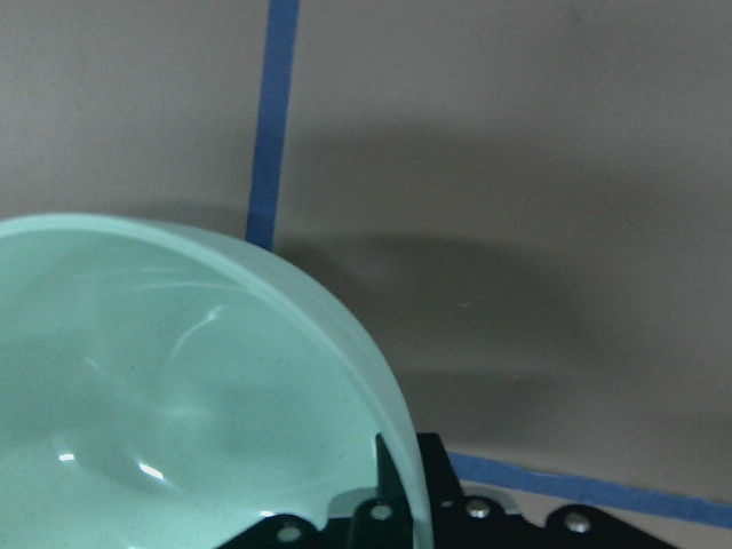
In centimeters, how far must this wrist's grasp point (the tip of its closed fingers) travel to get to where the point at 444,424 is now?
2.9

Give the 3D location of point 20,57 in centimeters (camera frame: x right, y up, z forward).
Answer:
(-11.8, 7.4, 17.8)

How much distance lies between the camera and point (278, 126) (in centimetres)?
17.3

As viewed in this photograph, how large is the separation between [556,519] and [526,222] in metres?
0.093

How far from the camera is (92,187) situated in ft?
0.602

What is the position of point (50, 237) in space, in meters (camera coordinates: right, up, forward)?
(-0.093, 0.011, 0.154)

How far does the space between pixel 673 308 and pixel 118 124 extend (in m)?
0.192

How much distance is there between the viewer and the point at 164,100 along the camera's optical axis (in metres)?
0.175

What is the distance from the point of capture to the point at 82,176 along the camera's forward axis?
183mm

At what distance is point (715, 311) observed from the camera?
169 mm

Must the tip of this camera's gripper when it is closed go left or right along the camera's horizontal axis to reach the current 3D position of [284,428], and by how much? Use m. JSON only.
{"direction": "left", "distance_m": 0.041}

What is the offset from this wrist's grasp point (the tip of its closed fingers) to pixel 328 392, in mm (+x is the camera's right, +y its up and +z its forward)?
(-26, 19, 14)

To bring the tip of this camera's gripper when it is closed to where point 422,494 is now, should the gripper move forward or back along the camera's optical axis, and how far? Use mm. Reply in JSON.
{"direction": "back", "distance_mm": 36}

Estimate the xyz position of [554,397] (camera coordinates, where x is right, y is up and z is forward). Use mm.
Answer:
(63, -41, 180)

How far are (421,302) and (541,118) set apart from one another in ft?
0.228

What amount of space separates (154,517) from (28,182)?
12.5cm

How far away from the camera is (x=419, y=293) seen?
178 millimetres

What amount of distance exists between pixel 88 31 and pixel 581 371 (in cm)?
19.8

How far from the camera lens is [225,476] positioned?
0.604ft

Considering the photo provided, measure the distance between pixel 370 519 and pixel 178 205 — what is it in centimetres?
12.2

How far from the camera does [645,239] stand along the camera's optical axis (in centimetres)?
16.8

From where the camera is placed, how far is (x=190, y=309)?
173 mm
